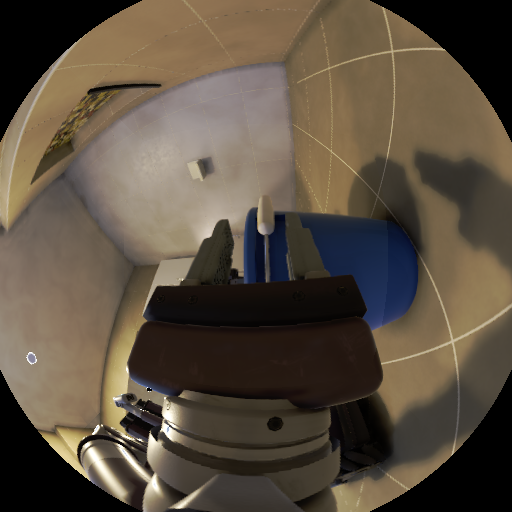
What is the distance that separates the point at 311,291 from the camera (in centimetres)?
6.2

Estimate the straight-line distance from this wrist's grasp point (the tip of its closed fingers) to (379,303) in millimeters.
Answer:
189

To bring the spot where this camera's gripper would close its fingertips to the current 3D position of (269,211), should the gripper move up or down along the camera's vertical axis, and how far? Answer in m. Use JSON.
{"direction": "up", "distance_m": 0.029}

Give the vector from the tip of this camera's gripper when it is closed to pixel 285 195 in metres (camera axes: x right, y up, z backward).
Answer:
(0.273, 0.539, -1.335)

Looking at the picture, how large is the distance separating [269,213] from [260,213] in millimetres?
11

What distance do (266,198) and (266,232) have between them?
0.071 meters

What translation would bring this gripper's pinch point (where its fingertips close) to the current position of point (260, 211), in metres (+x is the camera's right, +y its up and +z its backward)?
(0.003, 0.029, -0.048)

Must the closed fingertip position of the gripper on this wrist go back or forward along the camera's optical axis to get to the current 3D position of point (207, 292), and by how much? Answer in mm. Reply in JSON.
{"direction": "back", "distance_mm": 83}

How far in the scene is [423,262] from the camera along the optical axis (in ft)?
0.537

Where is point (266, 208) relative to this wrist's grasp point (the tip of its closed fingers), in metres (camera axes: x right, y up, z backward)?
(0.011, 0.033, -0.048)

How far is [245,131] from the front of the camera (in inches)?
40.59

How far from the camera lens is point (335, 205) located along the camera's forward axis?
0.537m

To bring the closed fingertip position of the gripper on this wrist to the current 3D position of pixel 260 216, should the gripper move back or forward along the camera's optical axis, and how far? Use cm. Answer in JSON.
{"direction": "forward", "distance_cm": 3.9}

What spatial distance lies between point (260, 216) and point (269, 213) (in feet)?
0.038

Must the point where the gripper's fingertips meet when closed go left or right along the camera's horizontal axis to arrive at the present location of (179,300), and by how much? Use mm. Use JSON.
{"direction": "left", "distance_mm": 36}

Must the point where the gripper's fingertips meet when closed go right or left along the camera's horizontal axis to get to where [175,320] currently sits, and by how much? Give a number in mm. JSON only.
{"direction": "left", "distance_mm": 34}

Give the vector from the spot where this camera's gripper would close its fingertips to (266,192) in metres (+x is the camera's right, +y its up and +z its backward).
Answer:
(0.094, 0.557, -1.318)

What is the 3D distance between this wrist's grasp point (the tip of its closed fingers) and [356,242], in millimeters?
135

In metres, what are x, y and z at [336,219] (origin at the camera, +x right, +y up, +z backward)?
(0.119, 0.054, -0.226)

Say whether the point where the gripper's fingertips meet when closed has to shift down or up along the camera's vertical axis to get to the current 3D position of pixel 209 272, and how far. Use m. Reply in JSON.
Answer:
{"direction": "down", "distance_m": 0.034}
